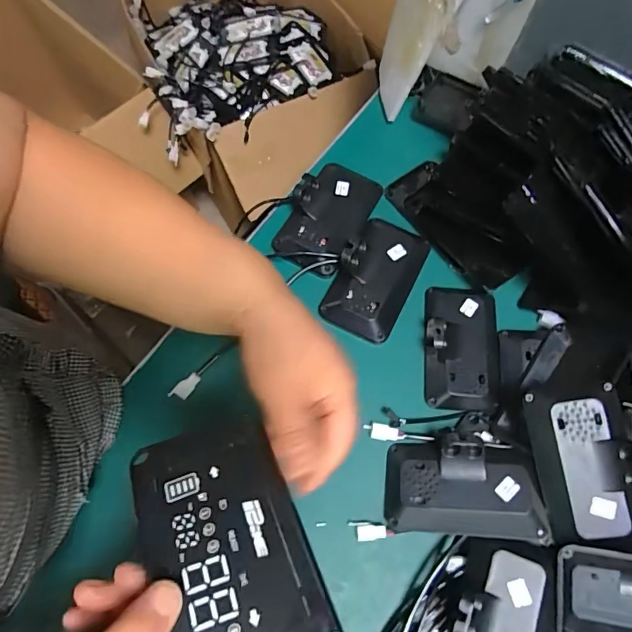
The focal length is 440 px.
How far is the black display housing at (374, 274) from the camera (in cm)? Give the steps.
Endpoints: (399, 227), (348, 332)
Real span ≈ 14.3 cm
Span in pixels = √((399 - 348)² + (332 - 227)²) = 117 px
Depth = focal length × real span / span in pixels = 440 × 14.3 / 117 = 53.8 cm
